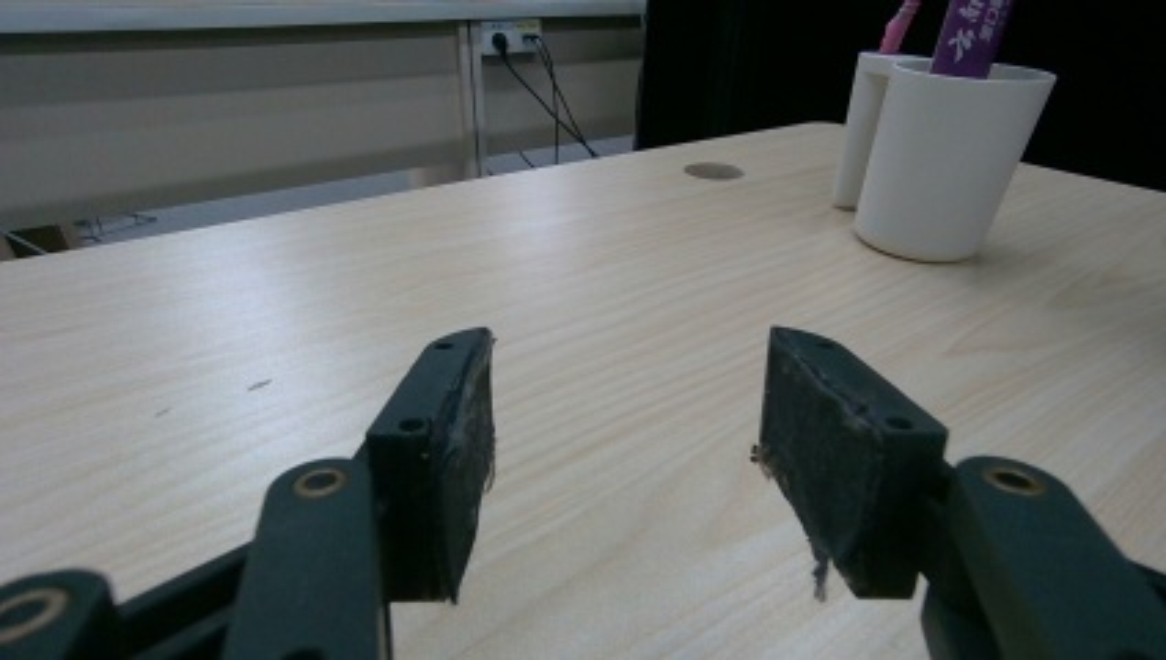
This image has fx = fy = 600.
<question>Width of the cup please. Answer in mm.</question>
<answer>Around 101 millimetres.</answer>
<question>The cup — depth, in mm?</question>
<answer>Around 299 millimetres.</answer>
